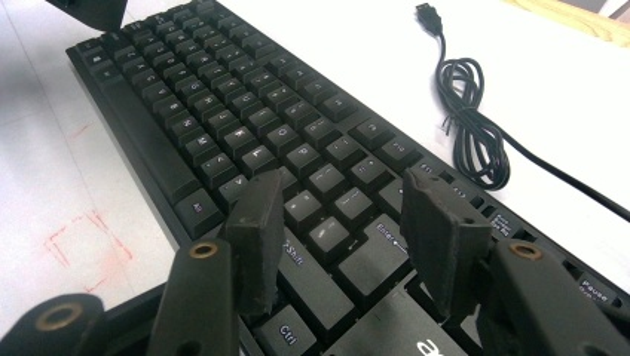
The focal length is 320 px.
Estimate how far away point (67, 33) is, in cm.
28.8
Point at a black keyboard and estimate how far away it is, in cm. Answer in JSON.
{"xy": [222, 111], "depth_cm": 19.0}
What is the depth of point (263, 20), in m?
0.297
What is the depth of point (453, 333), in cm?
11.9
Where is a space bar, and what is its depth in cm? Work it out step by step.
Location: (171, 174)
Endpoints: (135, 148), (160, 131)
Size in pixels = sqrt((160 - 135)^2 + (148 - 131)^2) = 30 px
Actual size ≈ 1.7 cm
Depth = focal length * actual size / size in pixels = 320 * 1.7 / 30 = 18.1 cm
